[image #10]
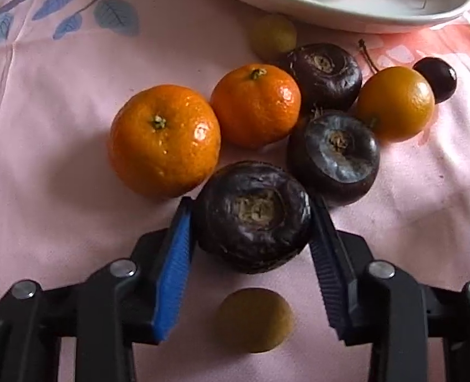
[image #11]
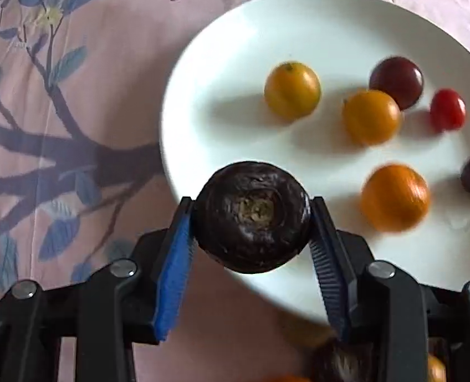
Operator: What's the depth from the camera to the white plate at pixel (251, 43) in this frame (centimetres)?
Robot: Maybe 23.4cm.
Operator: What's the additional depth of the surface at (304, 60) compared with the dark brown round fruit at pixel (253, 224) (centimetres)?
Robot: Approximately 13.1cm.
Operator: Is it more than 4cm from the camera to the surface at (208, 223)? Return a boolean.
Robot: true
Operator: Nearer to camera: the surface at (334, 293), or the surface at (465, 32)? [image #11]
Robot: Closer: the surface at (334, 293)
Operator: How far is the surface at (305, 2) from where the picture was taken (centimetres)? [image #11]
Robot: It's 24.1cm away.
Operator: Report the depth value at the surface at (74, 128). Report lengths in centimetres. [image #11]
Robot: Close to 22.2cm.
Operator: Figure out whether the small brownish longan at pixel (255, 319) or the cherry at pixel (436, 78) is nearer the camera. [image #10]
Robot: The small brownish longan, I think.
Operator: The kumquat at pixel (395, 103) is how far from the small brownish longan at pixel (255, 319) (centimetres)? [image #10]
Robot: Just about 10.3cm.
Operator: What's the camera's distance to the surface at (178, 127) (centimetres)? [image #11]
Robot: I'd say 19.2cm.
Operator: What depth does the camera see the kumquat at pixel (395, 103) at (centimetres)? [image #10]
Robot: Depth: 13.2cm.
